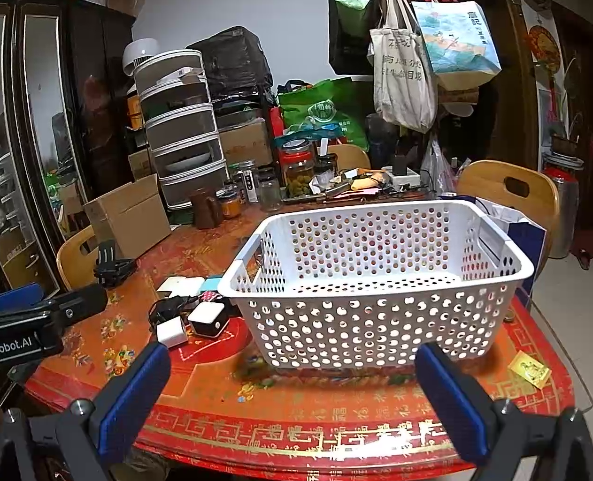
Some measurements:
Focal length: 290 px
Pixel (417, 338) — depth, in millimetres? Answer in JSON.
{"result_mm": 248}
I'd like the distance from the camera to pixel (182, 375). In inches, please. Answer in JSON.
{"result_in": 13.2}
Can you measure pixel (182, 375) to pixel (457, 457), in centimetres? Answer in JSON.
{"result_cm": 34.3}
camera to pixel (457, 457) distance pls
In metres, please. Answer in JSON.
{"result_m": 0.180}
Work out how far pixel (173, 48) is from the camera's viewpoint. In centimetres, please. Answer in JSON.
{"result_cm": 141.5}
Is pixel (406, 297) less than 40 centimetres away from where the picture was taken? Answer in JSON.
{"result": true}
